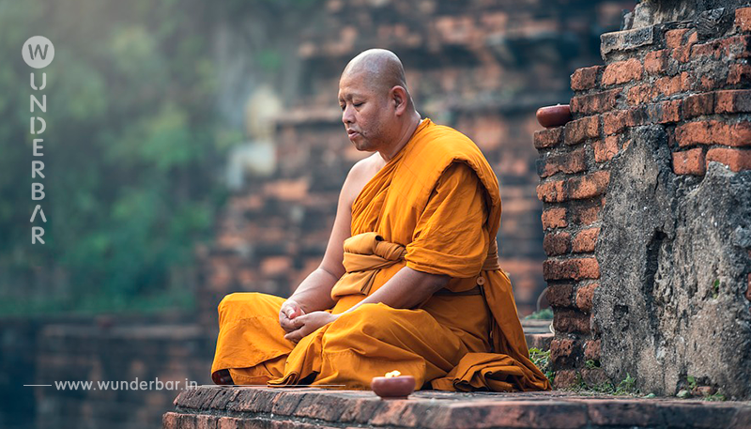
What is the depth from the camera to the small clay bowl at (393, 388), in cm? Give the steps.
Opposite edges: (370, 387), (415, 387)
Real span parallel to the image plane ≈ 12.9 cm
Apparent span = 415 − 370 = 45 px
Focal length ≈ 2390 px
Depth = focal length × real span / apparent span = 2390 × 12.9 / 45 = 685.1 cm
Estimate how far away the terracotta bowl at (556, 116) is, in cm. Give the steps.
Opposite edges: (536, 118), (571, 112)
Real span parallel to the image plane ≈ 13.4 cm
Apparent span = √((571 − 536)² + (118 − 112)²) = 36 px
Depth = focal length × real span / apparent span = 2390 × 13.4 / 36 = 889.6 cm
